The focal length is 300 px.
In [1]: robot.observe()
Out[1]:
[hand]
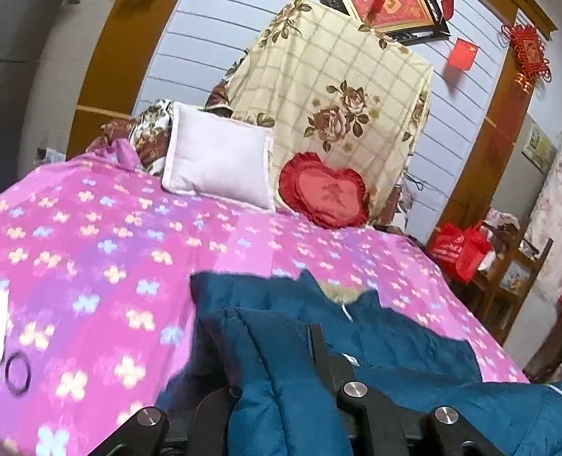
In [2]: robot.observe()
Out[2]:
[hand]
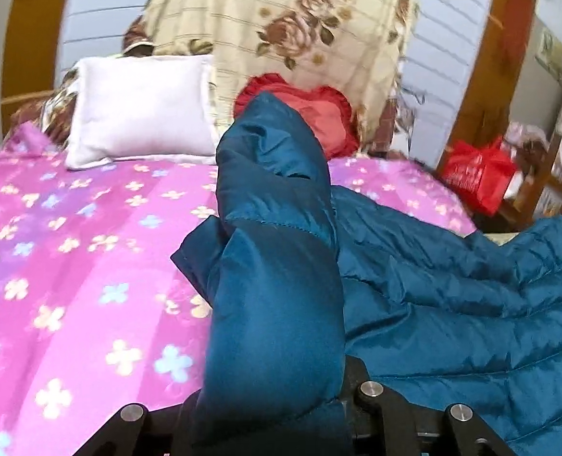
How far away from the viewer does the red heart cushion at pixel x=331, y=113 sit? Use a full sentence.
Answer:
Looking through the camera, the red heart cushion at pixel x=331, y=113 is about 1.05 m away.
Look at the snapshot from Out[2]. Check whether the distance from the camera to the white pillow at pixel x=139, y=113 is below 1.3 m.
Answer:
Yes
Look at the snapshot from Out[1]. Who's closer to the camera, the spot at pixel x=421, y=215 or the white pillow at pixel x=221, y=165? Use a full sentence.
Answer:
Checking the spot at pixel x=421, y=215 against the white pillow at pixel x=221, y=165, the one with less depth is the white pillow at pixel x=221, y=165.
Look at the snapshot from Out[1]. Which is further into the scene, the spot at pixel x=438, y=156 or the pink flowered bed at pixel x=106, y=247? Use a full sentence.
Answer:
Depth comparison of the spot at pixel x=438, y=156 and the pink flowered bed at pixel x=106, y=247: the farther is the spot at pixel x=438, y=156.
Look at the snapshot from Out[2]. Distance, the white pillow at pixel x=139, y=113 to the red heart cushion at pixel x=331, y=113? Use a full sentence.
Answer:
A straight line from the white pillow at pixel x=139, y=113 to the red heart cushion at pixel x=331, y=113 would be 0.68 m long.
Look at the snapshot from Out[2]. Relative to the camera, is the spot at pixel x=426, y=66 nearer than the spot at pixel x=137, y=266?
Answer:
No
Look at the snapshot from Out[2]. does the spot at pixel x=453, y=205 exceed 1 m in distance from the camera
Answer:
No
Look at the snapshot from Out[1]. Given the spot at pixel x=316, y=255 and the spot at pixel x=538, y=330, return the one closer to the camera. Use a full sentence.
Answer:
Of the spot at pixel x=538, y=330 and the spot at pixel x=316, y=255, the one nearer the lens is the spot at pixel x=316, y=255.
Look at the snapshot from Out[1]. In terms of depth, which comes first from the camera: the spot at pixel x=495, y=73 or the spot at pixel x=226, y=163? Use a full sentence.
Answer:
Comparing the spot at pixel x=495, y=73 and the spot at pixel x=226, y=163, the smaller distance from the camera belongs to the spot at pixel x=226, y=163.
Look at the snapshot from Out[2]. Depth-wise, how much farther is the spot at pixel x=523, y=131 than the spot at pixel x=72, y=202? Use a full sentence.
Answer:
Subtracting the depth of the spot at pixel x=72, y=202 from that of the spot at pixel x=523, y=131 gives 0.52 m.
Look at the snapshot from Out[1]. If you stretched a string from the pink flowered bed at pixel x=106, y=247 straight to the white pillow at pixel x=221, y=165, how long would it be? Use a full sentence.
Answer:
The distance separating the pink flowered bed at pixel x=106, y=247 and the white pillow at pixel x=221, y=165 is roughly 0.59 m.
